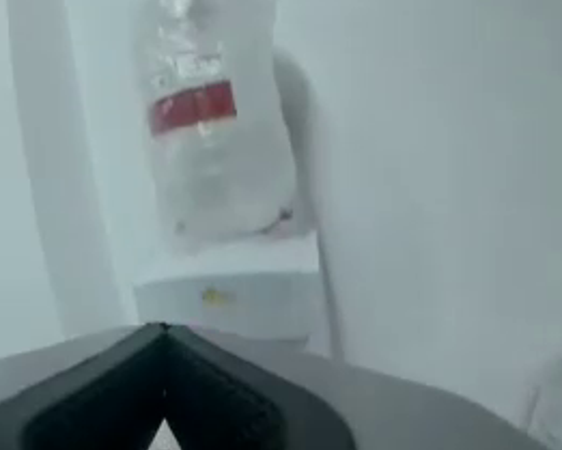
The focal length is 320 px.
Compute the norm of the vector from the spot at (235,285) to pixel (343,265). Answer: 0.363 m
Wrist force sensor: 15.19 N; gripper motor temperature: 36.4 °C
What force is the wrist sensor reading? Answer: The wrist force sensor reads 15.19 N.
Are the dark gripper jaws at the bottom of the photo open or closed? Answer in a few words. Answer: Closed, with the tips touching.
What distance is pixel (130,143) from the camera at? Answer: 0.755 m
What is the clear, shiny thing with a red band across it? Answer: It looks like a clear plastic bag or pouch with a red label.
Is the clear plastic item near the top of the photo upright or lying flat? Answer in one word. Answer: Upright
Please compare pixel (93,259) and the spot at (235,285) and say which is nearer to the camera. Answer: the spot at (235,285)
